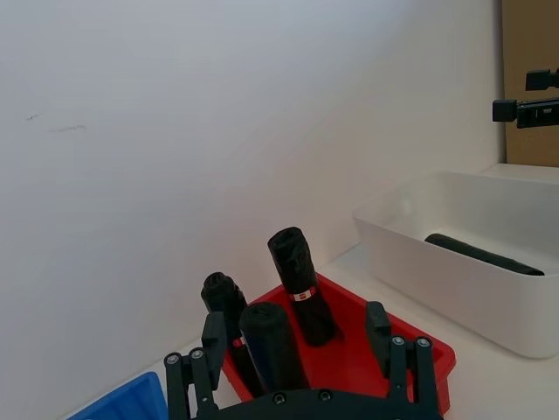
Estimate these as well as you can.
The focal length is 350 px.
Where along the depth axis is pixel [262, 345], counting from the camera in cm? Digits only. 27.5
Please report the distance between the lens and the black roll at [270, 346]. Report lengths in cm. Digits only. 27.5
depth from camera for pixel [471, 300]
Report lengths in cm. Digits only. 37.7
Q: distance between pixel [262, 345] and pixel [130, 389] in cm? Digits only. 20.9
